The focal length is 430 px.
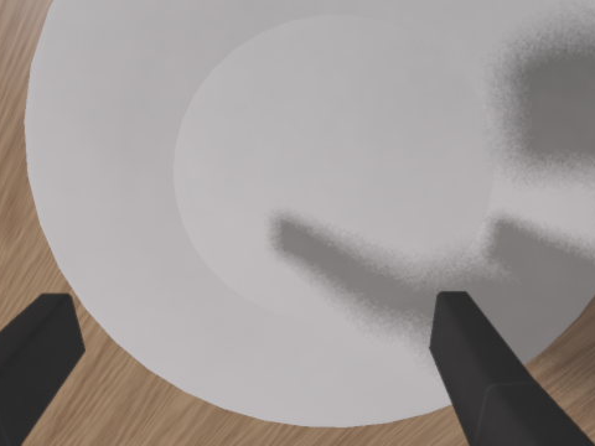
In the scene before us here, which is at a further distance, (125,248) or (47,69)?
(125,248)

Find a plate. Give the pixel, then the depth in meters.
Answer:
[335,183], 0.181 meters

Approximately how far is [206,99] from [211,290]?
8.5cm

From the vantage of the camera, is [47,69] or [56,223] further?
[56,223]

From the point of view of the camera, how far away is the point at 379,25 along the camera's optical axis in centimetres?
15.7

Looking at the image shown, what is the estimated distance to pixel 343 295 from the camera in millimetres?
202

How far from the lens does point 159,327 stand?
0.198 metres

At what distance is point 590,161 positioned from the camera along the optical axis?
162 millimetres

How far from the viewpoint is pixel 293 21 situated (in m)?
0.157

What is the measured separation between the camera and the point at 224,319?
204mm

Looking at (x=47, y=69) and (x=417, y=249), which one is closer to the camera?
(x=47, y=69)

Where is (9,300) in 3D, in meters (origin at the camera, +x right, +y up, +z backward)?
(-0.140, -0.038, -0.214)

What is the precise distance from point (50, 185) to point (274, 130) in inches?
3.49

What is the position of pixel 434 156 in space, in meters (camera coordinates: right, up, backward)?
(0.056, 0.027, -0.175)

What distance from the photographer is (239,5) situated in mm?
153

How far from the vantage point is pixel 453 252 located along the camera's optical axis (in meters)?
0.192

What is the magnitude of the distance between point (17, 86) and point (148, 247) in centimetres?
8.1

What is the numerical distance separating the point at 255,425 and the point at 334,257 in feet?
0.379
